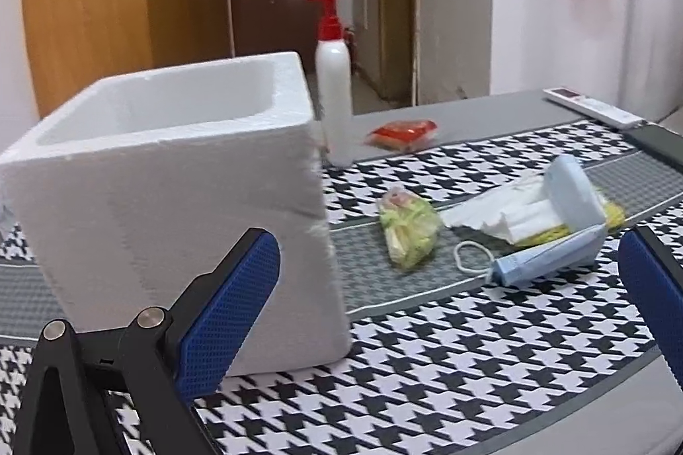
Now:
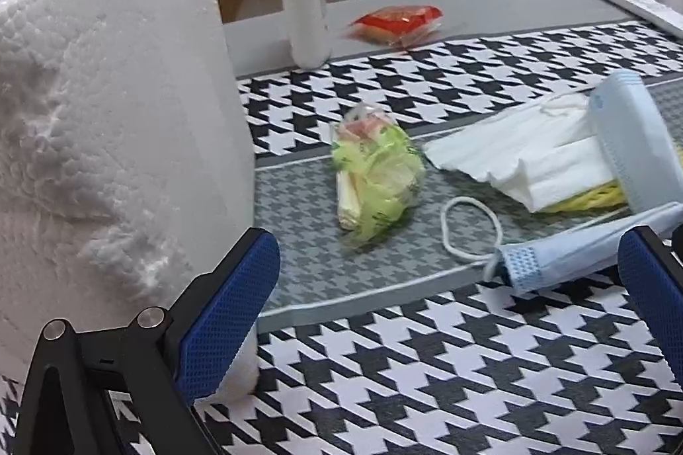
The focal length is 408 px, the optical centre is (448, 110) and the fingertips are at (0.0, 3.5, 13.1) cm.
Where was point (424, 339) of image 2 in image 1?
[453, 316]
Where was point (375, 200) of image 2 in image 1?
[416, 239]
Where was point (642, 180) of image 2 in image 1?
[579, 219]
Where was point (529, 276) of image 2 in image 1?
[513, 271]
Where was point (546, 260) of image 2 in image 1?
[522, 261]
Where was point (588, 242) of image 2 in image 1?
[546, 249]
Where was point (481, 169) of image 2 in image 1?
[477, 222]
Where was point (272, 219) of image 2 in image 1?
[341, 261]
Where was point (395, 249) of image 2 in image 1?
[428, 272]
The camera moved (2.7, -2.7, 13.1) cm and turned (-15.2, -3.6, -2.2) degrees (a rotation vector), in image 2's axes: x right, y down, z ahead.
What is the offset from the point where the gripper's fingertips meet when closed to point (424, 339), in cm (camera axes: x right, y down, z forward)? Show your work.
Same point in image 1: (453, 316)
Lens distortion: large, but it has little effect on this depth
Corrected for the turn = (453, 316) rotated by (15.2, 3.6, 2.2) degrees = (472, 194)
Disparity in y = 194 − 339 = -145 px
Pixels from centre = 194 − 110 = 84 px
Depth = (focal length × move down − pixels from centre × move ahead) / disparity = (408 × (-2.7) − 84 × 13.1) / (-145) = (-1101.6 − 1100.4) / (-145) = -2202 / (-145) = 15.2 cm
Right of the camera ≈ -1.0 cm
Down from the camera ≈ 9.6 cm
Offset = (right, down, depth) − fingertips = (-1.0, 9.6, 15.2) − (0.0, 3.5, 13.1) = (-1.0, 6.1, 2.1) cm
Between the fingers? no
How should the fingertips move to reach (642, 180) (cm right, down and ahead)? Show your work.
Same point in image 1: (579, 219)
Lens distortion: large, but it has little effect on this depth
Corrected for the turn = (579, 219) rotated by (15.2, 3.6, 2.2) degrees = (600, 115)
Disparity in y = 115 − 180 = -65 px
Pixels from centre = 115 − 110 = 5 px
Depth = (focal length × move down − pixels from centre × move ahead) / disparity = (408 × (-2.7) − 5 × 13.1) / (-65) = (-1101.6 − 65.5) / (-65) = -1167.1 / (-65) = 18.0 cm
Right of the camera ≈ 9.5 cm
Down from the camera ≈ 3.4 cm
Offset = (right, down, depth) − fingertips = (9.5, 3.4, 18.0) − (0.0, 3.5, 13.1) = (9.5, -0.1, 4.9) cm
Between the fingers? no
